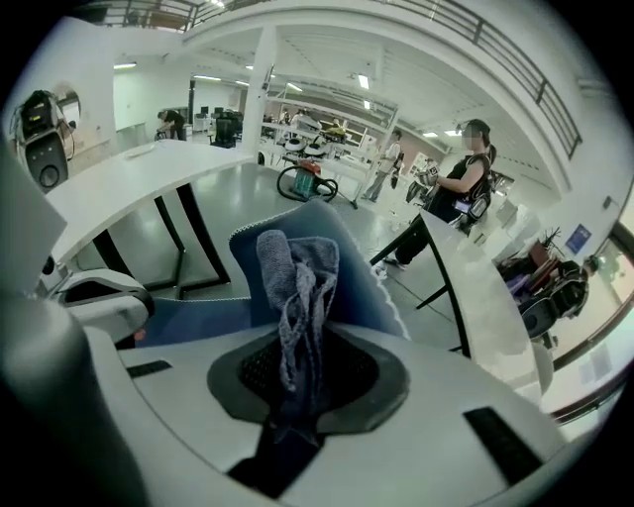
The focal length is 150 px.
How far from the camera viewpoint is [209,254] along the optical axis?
2.202 feet

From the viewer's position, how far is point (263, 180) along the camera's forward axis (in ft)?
6.823

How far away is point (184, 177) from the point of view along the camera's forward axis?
26.0 cm

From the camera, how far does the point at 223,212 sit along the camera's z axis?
4.643ft

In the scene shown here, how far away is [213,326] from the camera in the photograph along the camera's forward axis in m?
0.368

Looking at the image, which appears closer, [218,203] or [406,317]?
[406,317]

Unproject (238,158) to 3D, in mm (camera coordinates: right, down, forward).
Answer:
(-248, -293, 406)

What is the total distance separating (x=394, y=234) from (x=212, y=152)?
220.6 cm

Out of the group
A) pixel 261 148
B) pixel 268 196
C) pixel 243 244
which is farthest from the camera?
pixel 261 148

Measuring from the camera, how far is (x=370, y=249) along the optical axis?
159.1cm

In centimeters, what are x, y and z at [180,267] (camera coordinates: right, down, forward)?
(-94.1, 12.4, 83.4)

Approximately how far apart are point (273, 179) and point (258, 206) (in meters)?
0.837

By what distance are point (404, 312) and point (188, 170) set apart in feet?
5.126

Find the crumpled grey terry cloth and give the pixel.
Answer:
[296, 266]

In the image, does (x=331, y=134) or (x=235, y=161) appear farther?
(x=331, y=134)

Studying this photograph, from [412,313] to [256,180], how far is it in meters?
2.532

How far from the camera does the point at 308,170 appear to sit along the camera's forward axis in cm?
169.4

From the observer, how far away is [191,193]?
450mm
